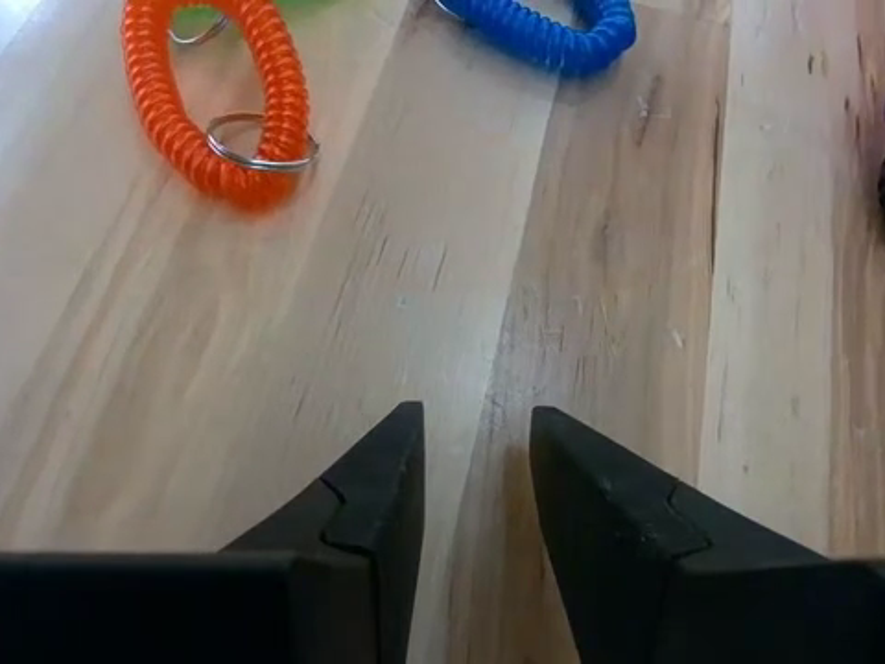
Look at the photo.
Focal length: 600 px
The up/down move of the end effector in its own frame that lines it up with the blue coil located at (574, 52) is three inches up.
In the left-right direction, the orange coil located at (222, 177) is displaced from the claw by two inches to the left.
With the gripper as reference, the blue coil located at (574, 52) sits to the right.
